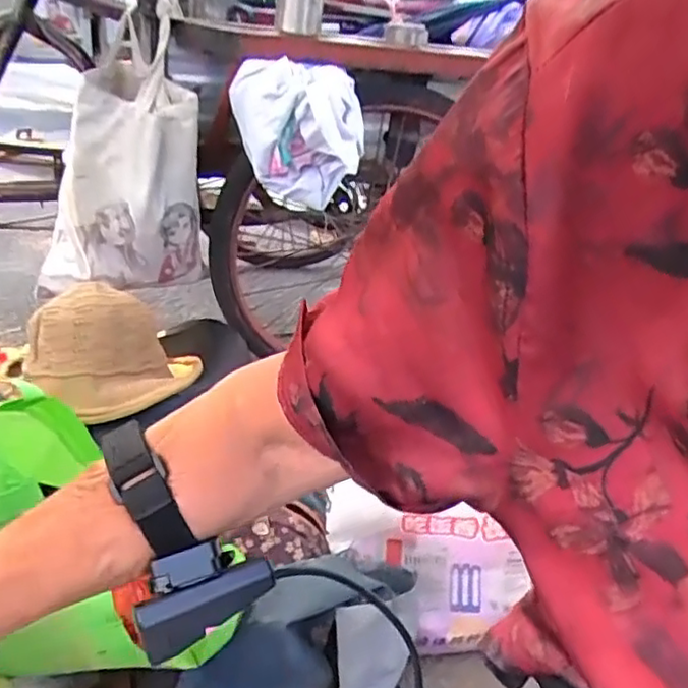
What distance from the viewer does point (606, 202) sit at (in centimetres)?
18.9

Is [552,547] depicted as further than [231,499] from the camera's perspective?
No

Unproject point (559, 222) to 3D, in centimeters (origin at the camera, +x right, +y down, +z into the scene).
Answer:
(6.3, -3.6, 19.4)

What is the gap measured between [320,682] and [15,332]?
3.339 feet

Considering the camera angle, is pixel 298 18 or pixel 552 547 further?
pixel 298 18

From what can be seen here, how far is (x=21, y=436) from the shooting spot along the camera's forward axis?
586 mm

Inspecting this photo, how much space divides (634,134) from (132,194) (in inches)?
37.41

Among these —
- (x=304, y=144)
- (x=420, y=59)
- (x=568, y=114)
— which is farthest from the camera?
(x=420, y=59)

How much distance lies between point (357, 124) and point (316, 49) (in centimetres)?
12.2

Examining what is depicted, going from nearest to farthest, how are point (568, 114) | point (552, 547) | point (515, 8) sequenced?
point (568, 114), point (552, 547), point (515, 8)

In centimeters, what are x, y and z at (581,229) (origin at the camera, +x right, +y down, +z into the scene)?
(6.9, -3.3, 19.4)

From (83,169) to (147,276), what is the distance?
18.1 cm

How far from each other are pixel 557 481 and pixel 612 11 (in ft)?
0.48

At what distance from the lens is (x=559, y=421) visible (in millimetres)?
221

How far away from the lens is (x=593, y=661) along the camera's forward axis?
0.23m

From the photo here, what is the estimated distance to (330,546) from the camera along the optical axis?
758mm

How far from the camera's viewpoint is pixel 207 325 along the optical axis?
1.07m

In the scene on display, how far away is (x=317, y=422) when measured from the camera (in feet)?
1.00

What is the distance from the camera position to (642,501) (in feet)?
0.69

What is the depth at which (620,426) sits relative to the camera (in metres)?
0.21

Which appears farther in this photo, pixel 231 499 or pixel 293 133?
pixel 293 133

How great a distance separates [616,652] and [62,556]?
0.826 feet

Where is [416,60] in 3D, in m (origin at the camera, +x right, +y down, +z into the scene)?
(0.120, -0.466, 1.093)
